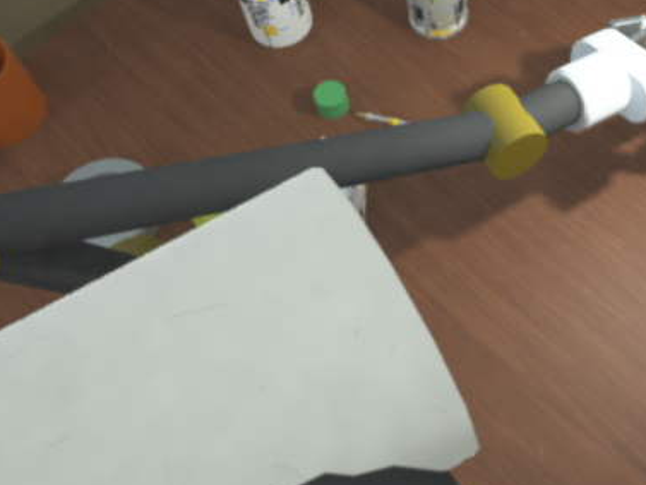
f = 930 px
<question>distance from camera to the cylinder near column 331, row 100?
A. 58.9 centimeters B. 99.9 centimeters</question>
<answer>B</answer>
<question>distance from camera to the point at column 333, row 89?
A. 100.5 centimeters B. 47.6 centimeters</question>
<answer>A</answer>
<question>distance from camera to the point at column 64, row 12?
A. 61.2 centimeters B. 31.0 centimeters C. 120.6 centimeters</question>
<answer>C</answer>
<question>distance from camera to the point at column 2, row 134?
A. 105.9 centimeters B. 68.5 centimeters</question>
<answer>A</answer>
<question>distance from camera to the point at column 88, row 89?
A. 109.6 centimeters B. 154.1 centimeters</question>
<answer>A</answer>
